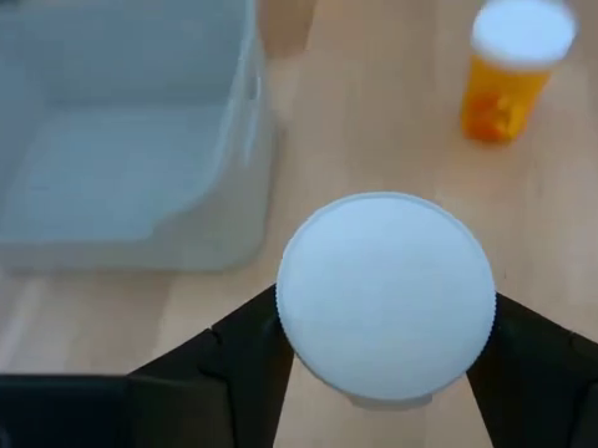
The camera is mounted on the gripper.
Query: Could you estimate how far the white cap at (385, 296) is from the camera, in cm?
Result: Approx. 8.0cm.
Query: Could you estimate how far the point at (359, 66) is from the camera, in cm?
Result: Approx. 27.9cm.
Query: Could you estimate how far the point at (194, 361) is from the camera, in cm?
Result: Approx. 6.3cm.
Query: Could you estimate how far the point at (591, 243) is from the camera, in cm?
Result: Approx. 19.6cm.
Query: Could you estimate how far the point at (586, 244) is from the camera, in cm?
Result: Approx. 19.6cm.
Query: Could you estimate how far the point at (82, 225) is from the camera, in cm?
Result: Approx. 25.6cm.
